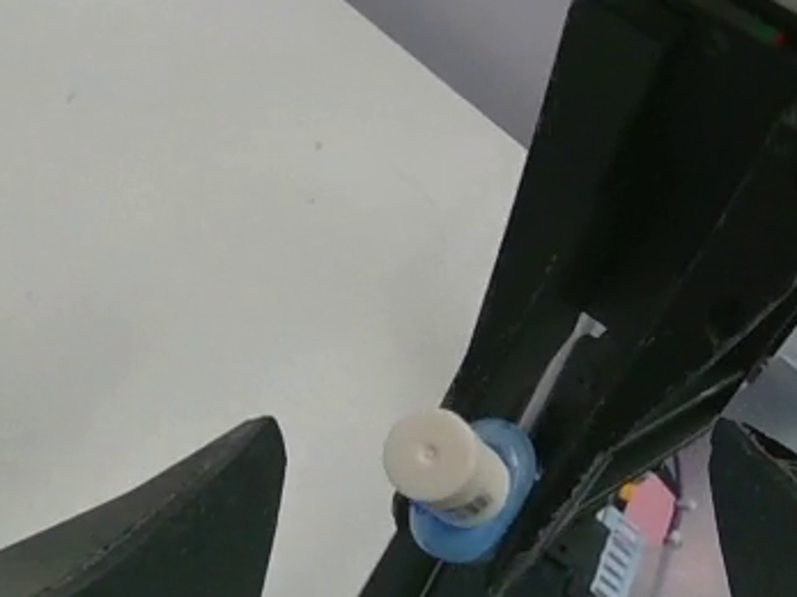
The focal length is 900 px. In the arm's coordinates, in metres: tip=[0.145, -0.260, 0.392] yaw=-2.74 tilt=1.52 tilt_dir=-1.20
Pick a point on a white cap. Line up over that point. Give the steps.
White cap: pixel (439, 462)
Where the gripper would land: (485, 443)
Gap right in the picture: about -0.006 m
Gap up in the picture: about -0.004 m
Picture right, in the arm's axes = (cos(yaw), sin(yaw)) = (cos(-2.74), sin(-2.74)) = (-0.920, -0.391)
Picture up, in the arm's axes = (-sin(yaw), cos(yaw)) = (0.391, -0.920)
Move = gap right * picture right + gap up * picture up = -0.006 * (-0.920, -0.391) + (-0.004) * (0.391, -0.920) = (0.004, 0.006) m
Goal = tip + move = (0.145, -0.260) + (0.004, 0.006) = (0.149, -0.254) m
Distance to move = sqrt(0.004^2 + 0.006^2) = 0.007 m
Already lined up (within 0.02 m)? 0.007 < 0.02, so yes
